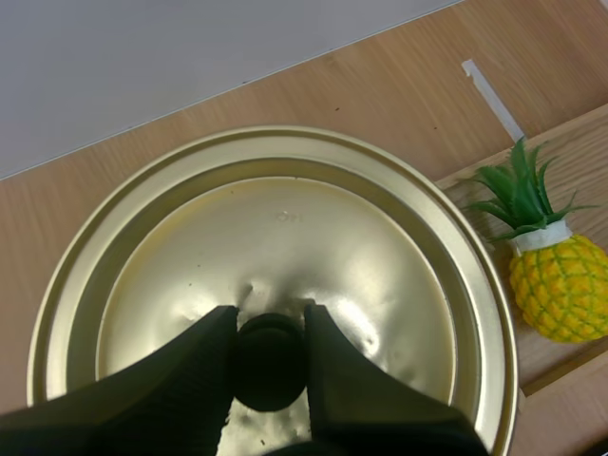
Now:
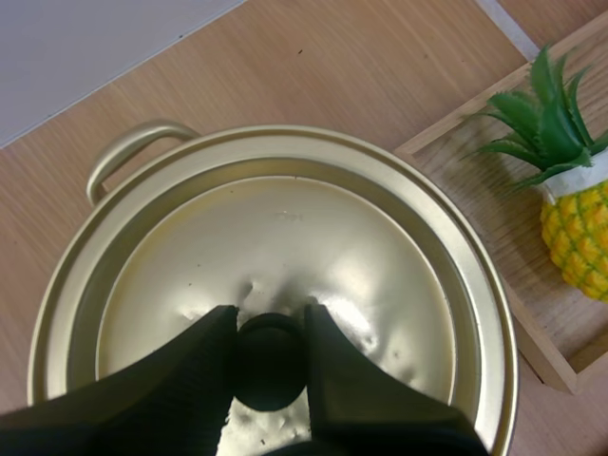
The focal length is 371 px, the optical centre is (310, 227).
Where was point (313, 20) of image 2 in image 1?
[351, 86]
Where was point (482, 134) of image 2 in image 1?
[472, 195]
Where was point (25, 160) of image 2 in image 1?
[104, 159]
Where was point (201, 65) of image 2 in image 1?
[257, 107]
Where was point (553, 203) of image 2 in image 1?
[519, 256]
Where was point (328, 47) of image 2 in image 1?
[359, 109]
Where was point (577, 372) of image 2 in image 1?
[526, 396]
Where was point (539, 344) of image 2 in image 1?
hidden
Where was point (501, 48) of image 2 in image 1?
[496, 131]
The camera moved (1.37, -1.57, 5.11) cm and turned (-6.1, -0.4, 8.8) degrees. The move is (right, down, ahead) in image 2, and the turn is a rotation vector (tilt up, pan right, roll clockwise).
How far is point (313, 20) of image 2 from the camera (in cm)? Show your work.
Same point in image 1: (351, 86)
Lens distortion: small
Corrected for the turn = (351, 86) rotated by (6.1, 0.4, -8.8) degrees = (329, 34)
Disparity in x = 329 - 313 = 16 px
Pixels from centre = 329 - 310 = 19 px
Depth = (focal length × move right - pixels from centre × move ahead) / disparity = (371 × 1.37 - 19 × 5.11) / 16 = (508.27 - 97.09) / 16 = 411.18 / 16 = 25.7 cm
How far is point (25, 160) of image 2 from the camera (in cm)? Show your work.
Same point in image 1: (104, 159)
Lens distortion: small
Corrected for the turn = (104, 159) rotated by (6.1, 0.4, -8.8) degrees = (92, 151)
Disparity in x = 92 - 25 = 67 px
Pixels from centre = 92 - 310 = -218 px
Depth = (focal length × move right - pixels from centre × move ahead) / disparity = (371 × 1.37 - (-218) × 5.11) / 67 = (508.27 - (-1113.98)) / 67 = 1622.25 / 67 = 24.2 cm
